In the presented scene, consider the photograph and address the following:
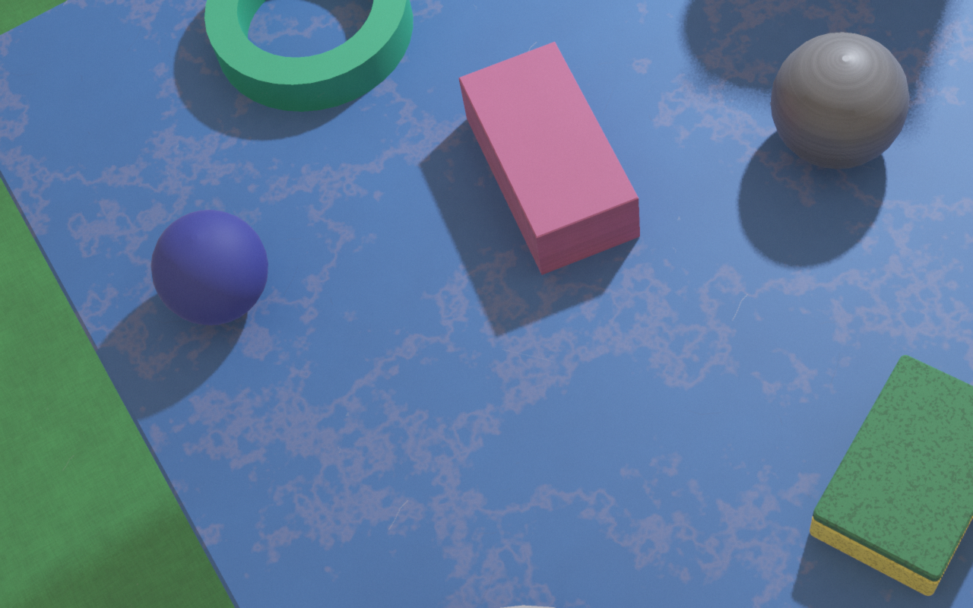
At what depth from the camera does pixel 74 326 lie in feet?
5.41

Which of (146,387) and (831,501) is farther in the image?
(146,387)

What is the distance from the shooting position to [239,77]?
2.713 feet

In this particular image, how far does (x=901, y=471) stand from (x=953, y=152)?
192 mm

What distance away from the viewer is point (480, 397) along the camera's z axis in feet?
2.42

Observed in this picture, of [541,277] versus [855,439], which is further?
[541,277]

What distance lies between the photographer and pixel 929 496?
663 millimetres

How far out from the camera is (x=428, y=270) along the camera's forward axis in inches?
30.54

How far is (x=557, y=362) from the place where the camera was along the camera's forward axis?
74.2cm

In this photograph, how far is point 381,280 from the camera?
30.54 inches

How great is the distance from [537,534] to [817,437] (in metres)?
0.14

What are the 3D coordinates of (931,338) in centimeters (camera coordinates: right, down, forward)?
(21.0, 1.6, 72.7)

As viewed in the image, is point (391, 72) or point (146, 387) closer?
point (146, 387)

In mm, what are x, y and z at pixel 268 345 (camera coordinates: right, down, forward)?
(-108, 21, 764)

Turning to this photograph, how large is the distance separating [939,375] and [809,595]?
4.51 inches

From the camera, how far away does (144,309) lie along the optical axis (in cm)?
78.2

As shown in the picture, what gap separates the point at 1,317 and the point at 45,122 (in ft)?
2.86

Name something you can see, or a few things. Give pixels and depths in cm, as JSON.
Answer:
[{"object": "ball", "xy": [839, 100], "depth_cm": 72.7}]
